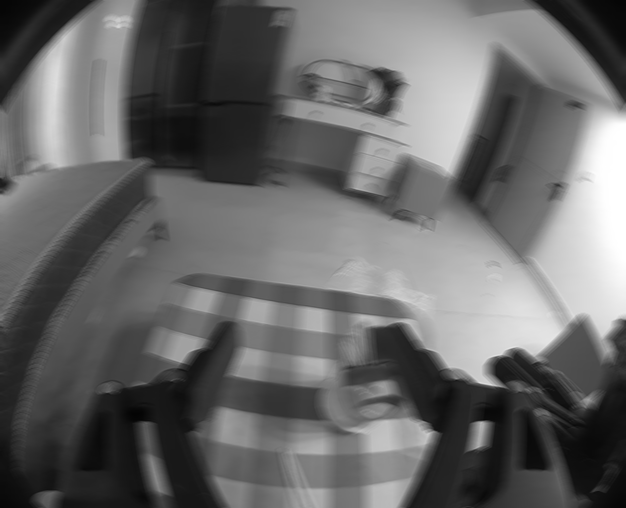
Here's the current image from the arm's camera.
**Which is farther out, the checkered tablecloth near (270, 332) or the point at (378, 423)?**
The checkered tablecloth near (270, 332)

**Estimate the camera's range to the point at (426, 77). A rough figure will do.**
1443 mm

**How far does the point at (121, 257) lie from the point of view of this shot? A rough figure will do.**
727 mm

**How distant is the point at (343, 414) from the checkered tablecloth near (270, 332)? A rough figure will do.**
230 mm

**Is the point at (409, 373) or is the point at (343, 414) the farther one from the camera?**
The point at (343, 414)

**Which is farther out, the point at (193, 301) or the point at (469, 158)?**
The point at (469, 158)

